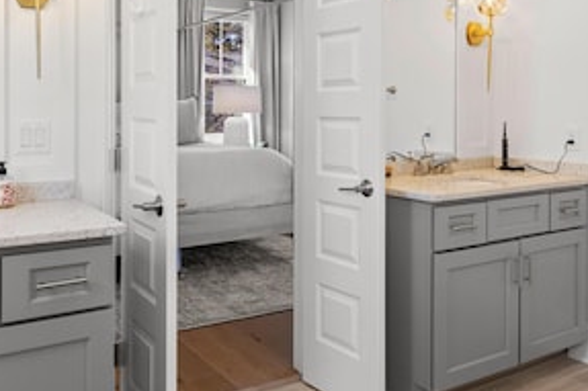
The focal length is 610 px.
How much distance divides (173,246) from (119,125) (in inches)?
24.4

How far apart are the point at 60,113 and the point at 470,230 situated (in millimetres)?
1817

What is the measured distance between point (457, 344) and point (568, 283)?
2.73ft

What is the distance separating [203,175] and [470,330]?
2.37 m

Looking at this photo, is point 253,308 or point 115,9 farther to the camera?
point 253,308

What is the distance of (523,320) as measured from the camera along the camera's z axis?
3093mm

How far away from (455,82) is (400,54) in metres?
0.44

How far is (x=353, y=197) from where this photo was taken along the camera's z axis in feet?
8.68

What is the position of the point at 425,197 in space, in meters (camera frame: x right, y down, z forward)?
(0.54, 0.00, 2.67)

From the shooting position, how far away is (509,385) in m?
3.17

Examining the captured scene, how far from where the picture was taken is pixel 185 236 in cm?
457

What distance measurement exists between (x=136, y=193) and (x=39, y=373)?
2.37 ft

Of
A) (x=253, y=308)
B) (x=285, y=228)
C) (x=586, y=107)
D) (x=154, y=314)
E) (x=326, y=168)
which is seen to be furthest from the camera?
(x=285, y=228)

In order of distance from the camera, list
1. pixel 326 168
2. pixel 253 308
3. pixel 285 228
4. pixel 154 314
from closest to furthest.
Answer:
pixel 154 314
pixel 326 168
pixel 253 308
pixel 285 228

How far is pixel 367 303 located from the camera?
105 inches

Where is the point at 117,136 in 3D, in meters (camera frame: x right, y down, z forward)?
(-0.71, -0.24, 2.38)

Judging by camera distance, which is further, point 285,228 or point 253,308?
point 285,228

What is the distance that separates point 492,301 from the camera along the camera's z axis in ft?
9.66

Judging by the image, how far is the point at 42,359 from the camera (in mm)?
1748

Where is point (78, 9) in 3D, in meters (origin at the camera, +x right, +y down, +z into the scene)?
(-0.85, -0.73, 2.25)

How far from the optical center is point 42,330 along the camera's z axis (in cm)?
173

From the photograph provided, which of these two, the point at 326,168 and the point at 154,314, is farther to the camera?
the point at 326,168

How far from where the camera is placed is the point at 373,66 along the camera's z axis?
246cm
